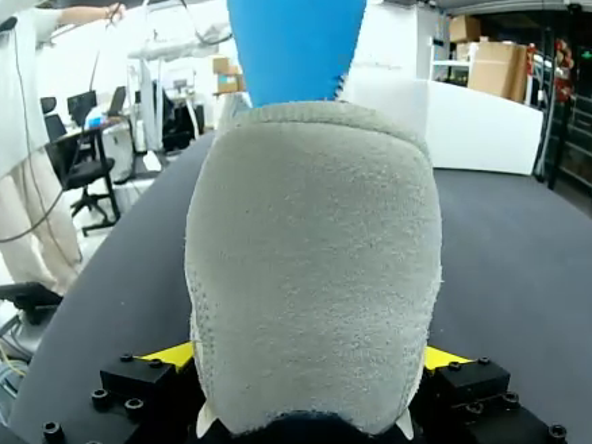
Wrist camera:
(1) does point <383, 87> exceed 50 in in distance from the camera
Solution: No
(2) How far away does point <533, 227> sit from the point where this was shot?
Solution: 25.6 cm
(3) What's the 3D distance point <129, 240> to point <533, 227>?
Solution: 43.9 cm
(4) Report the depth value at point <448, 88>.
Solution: 35.8 cm
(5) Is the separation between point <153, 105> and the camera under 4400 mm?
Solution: Yes
